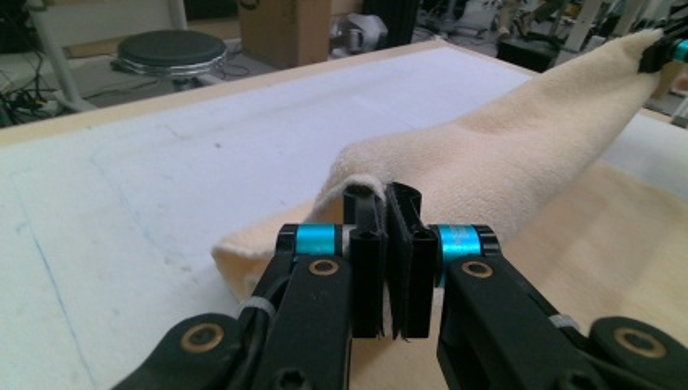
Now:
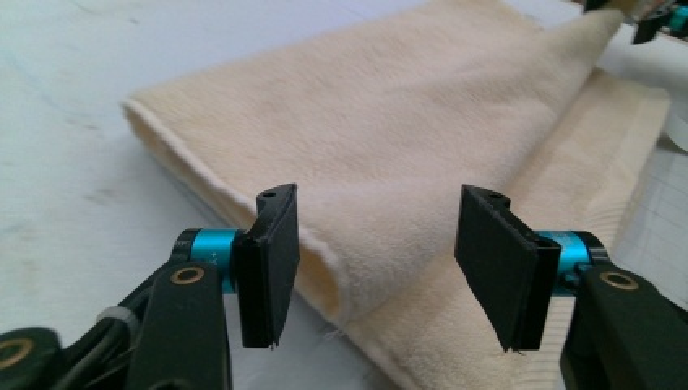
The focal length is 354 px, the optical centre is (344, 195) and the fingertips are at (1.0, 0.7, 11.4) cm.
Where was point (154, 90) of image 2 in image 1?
[237, 232]
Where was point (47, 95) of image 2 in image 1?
[149, 231]
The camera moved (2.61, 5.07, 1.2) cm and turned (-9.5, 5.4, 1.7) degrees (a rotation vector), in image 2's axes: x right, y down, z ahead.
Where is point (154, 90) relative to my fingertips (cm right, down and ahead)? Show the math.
Same point in image 1: (237, 232)
Lens distortion: small
With the camera's turn undone = (237, 232) rotated by (9.5, -5.4, -1.7) degrees = (200, 177)
Shift in y = 177 - 90 = 87 px
Pixels from centre = 177 - 195 = -18 px
Depth = (focal length * move down - pixels from centre * move ahead) / shift = (354 * 5.07 - (-18) * 1.2) / 87 = (1794.78 - (-21.6)) / 87 = 1816.38 / 87 = 20.9 cm
Right of the camera = (x - centre x) * depth / focal length = (154 - 344) * 20.9 / 354 = -11.2 cm
Down from the camera = (y - centre y) * depth / focal length = (90 - 195) * 20.9 / 354 = -6.2 cm
Offset = (right, down, depth) - fingertips = (-11.2, -6.2, 20.9) - (1.0, 0.7, 11.4) = (-12.2, -6.9, 9.5) cm
Between the fingers? no
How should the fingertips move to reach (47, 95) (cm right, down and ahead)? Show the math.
Same point in image 1: (149, 231)
Lens distortion: small
With the camera's turn undone = (149, 231) rotated by (9.5, -5.4, -1.7) degrees = (104, 179)
Shift in y = 179 - 95 = 84 px
Pixels from centre = 179 - 195 = -16 px
Depth = (focal length * move down - pixels from centre * move ahead) / shift = (354 * 5.07 - (-16) * 1.2) / 84 = (1794.78 - (-19.2)) / 84 = 1813.98 / 84 = 21.6 cm
Right of the camera ≈ -18.3 cm
Down from the camera ≈ -6.2 cm
Offset = (right, down, depth) - fingertips = (-18.3, -6.2, 21.6) - (1.0, 0.7, 11.4) = (-19.3, -6.9, 10.2) cm
Between the fingers? no
